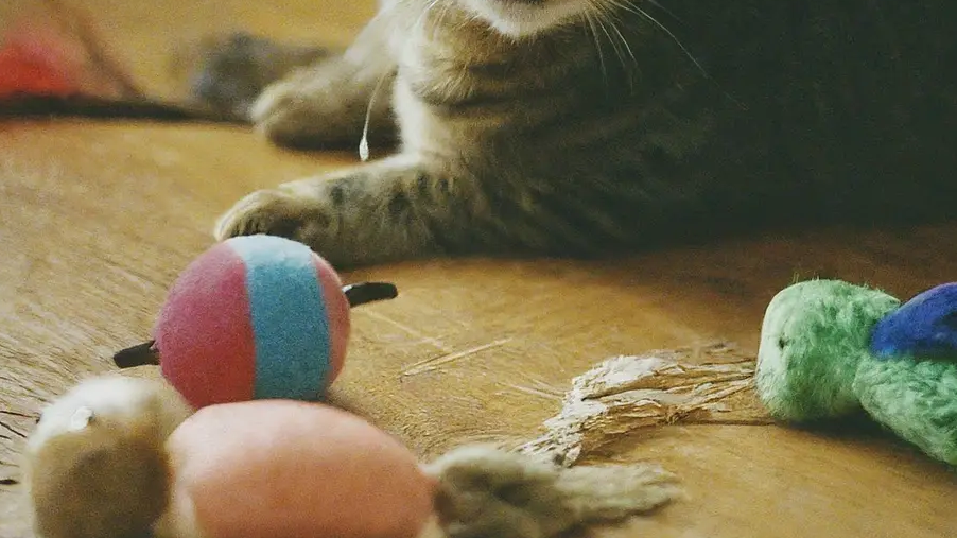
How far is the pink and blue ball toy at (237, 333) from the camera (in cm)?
49.8
